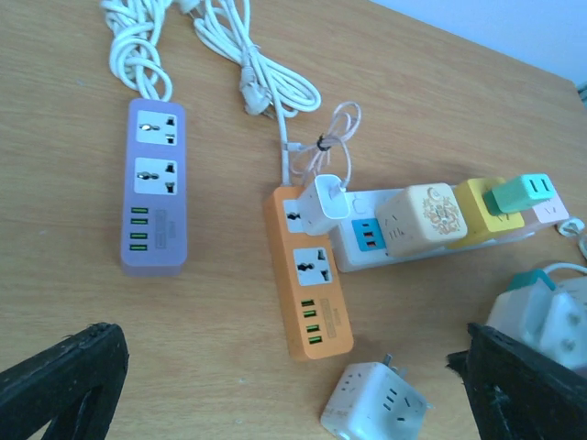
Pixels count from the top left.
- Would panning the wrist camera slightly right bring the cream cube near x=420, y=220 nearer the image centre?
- Yes.
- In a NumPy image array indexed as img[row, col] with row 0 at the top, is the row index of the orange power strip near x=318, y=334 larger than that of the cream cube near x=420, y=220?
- Yes.
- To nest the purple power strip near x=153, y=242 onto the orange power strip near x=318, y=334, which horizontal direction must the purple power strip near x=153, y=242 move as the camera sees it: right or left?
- Right.
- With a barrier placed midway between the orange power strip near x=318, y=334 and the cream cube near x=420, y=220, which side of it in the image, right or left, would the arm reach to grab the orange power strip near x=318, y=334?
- Left.
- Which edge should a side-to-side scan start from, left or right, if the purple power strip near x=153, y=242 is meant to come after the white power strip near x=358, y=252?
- Right.
